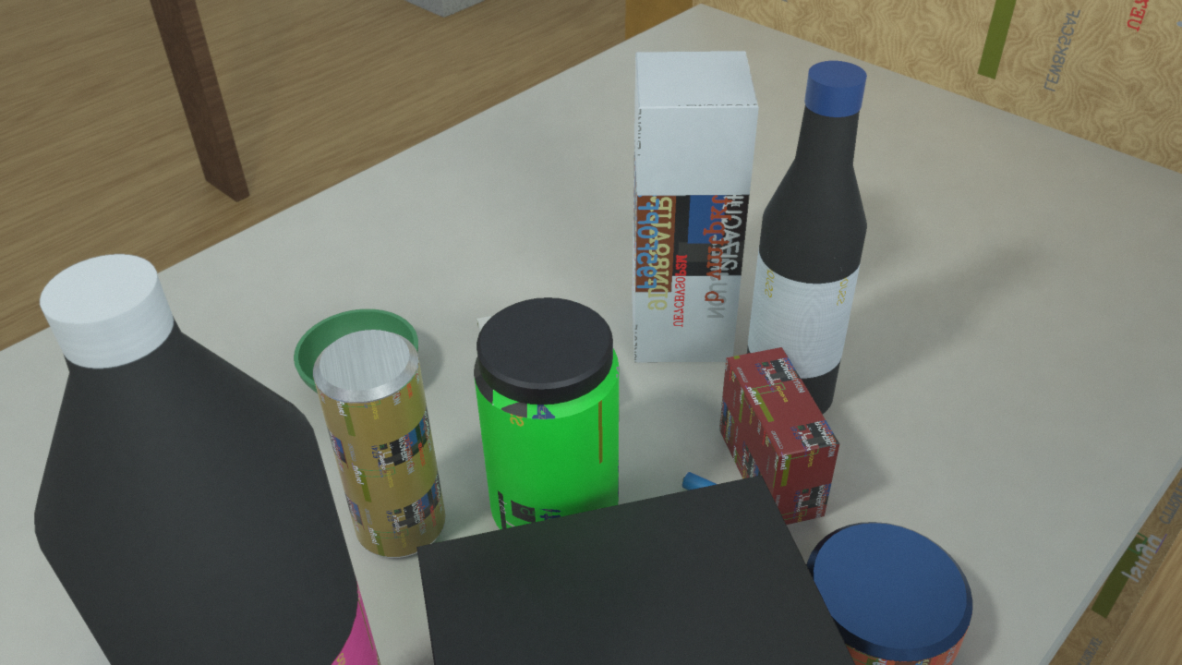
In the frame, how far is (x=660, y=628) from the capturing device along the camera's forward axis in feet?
1.566

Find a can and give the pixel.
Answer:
(892, 594)

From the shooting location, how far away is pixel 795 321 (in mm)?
607

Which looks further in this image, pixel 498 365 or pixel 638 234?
pixel 638 234

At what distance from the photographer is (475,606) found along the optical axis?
1.601 ft

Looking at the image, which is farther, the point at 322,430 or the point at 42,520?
the point at 322,430

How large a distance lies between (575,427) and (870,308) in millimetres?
319

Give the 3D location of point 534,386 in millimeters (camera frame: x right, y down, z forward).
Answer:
(-28, 26, 500)

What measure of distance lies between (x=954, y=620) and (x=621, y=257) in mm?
386

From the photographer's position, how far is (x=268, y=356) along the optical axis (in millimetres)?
718

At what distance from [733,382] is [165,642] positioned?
1.222 feet

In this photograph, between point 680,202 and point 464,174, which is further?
point 464,174

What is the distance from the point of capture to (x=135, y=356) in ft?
0.912

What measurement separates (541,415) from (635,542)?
0.263 feet

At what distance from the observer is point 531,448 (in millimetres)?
524

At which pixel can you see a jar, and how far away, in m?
(548, 410), 0.509 m

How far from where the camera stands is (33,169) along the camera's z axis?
2368mm

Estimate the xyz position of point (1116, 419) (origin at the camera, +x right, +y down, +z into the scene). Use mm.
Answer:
(340, 56, 659)

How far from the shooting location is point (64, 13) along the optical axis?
3.018 m
